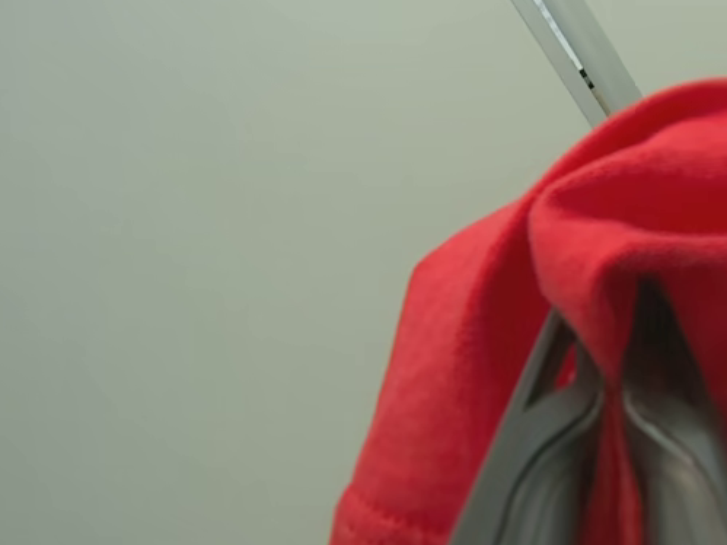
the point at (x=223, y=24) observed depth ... 0.530 metres
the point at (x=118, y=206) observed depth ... 0.492 metres
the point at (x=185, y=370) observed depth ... 0.491 metres
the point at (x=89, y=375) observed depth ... 0.475 metres
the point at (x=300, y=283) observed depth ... 0.523 metres
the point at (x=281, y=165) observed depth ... 0.529 metres
